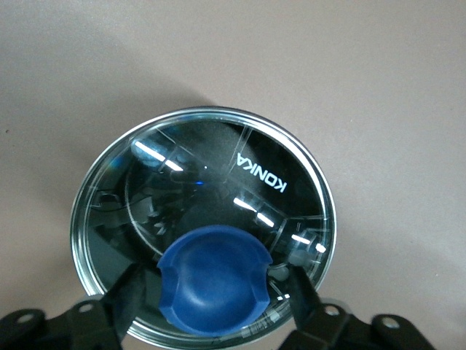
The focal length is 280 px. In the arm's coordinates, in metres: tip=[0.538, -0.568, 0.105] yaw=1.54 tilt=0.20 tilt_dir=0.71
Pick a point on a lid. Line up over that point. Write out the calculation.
Lid: at (191, 169)
Spot straight below the gripper: (217, 284)
Error right in the picture ≈ -0.014 m
Error up in the picture ≈ 0.054 m
Picture right, in the arm's axes = (cos(yaw), sin(yaw)) = (cos(1.54), sin(1.54)) = (0.031, 1.000)
Picture up, in the arm's axes = (-sin(yaw), cos(yaw)) = (-1.000, 0.031)
Move = error right · picture right + error up · picture up = -0.014 · (0.031, 1.000) + 0.054 · (-1.000, 0.031) = (-0.054, -0.012) m
Goal = tip + move = (0.538, -0.568) + (-0.054, -0.012) = (0.484, -0.580) m
Length of the move = √((-0.054)² + (-0.012)²) = 0.055 m
Lined up before moving (within 0.02 m)? 0.055 ≥ 0.02, so no
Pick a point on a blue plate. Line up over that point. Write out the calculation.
Blue plate: at (214, 267)
Spot straight below the gripper: (217, 284)
Error right in the picture ≈ -0.003 m
Error up in the picture ≈ 0.022 m
Picture right, in the arm's axes = (cos(yaw), sin(yaw)) = (cos(1.54), sin(1.54)) = (0.031, 1.000)
Picture up, in the arm's axes = (-sin(yaw), cos(yaw)) = (-1.000, 0.031)
Move = error right · picture right + error up · picture up = -0.003 · (0.031, 1.000) + 0.022 · (-1.000, 0.031) = (-0.022, -0.002) m
Goal = tip + move = (0.538, -0.568) + (-0.022, -0.002) = (0.516, -0.570) m
Length of the move = √((-0.022)² + (-0.002)²) = 0.022 m
Lined up before moving (within 0.02 m)? 0.022 ≥ 0.02, so no
